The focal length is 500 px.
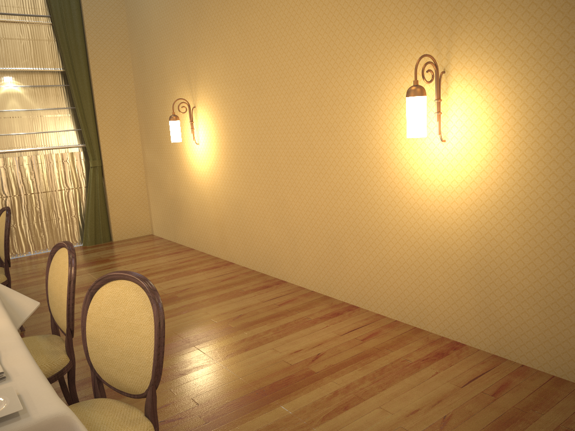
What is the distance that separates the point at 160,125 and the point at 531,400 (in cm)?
518

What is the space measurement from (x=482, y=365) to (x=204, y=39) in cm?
401

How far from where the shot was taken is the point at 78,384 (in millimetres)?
2973

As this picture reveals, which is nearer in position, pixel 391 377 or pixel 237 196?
pixel 391 377

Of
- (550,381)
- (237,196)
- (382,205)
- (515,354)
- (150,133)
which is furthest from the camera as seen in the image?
(150,133)

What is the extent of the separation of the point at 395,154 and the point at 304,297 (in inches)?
58.8

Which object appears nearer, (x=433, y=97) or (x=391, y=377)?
(x=391, y=377)

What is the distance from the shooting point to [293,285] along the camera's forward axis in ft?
14.8

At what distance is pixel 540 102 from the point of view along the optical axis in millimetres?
2550

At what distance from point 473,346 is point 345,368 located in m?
0.84

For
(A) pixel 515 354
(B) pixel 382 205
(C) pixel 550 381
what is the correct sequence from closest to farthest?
1. (C) pixel 550 381
2. (A) pixel 515 354
3. (B) pixel 382 205

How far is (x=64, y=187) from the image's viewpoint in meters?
6.59

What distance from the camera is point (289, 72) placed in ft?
13.5

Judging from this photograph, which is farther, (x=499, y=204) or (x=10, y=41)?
(x=10, y=41)

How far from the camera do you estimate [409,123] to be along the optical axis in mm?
2835

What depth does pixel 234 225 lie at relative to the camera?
17.2 ft

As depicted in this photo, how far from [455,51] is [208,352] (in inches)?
95.2

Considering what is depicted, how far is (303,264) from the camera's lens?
439cm

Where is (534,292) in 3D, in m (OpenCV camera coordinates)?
(1.36, 0.42, 2.74)

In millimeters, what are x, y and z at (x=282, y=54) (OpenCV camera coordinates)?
(-40, -1344, 4146)

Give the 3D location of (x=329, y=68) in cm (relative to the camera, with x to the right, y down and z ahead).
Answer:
(31, -111, 373)

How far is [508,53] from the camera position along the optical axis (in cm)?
264

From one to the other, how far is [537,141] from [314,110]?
179cm
